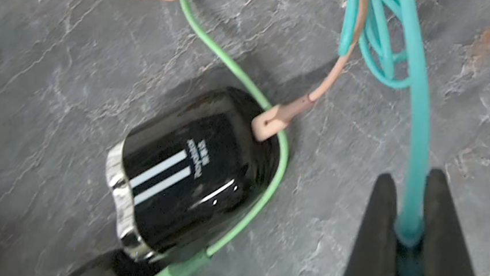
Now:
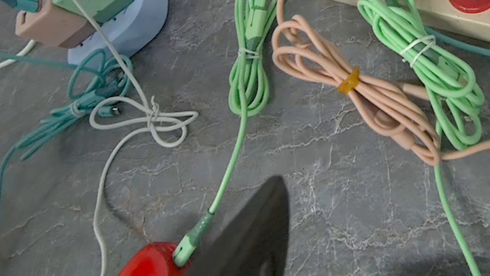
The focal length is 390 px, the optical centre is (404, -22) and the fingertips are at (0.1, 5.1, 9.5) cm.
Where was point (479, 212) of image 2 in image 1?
[218, 14]
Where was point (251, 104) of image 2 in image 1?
out of view
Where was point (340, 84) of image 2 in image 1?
out of view
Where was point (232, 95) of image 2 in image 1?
out of view
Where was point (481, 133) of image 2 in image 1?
out of view
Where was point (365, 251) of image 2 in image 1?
[129, 108]
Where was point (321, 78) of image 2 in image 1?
out of view
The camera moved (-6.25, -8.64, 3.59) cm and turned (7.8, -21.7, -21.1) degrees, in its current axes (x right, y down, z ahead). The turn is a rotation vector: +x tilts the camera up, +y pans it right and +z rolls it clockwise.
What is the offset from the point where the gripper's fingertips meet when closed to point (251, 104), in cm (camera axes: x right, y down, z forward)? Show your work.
Same point in image 1: out of view, so can't triangulate
Estimated depth ≈ 27.8 cm
Right of the camera ≈ -10.9 cm
Down from the camera ≈ 8.4 cm
Offset = (right, down, depth) - fingertips = (-10.9, 8.4, 27.8) - (0.1, 5.1, 9.5) = (-11.0, 3.3, 18.3) cm
Between the fingers? no
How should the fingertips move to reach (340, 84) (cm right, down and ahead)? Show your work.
Same point in image 1: out of view, so can't triangulate
Estimated depth ≈ 20.9 cm
Right of the camera ≈ -3.4 cm
Down from the camera ≈ 5.3 cm
Offset = (right, down, depth) - fingertips = (-3.4, 5.3, 20.9) - (0.1, 5.1, 9.5) = (-3.5, 0.2, 11.4) cm
Between the fingers? no
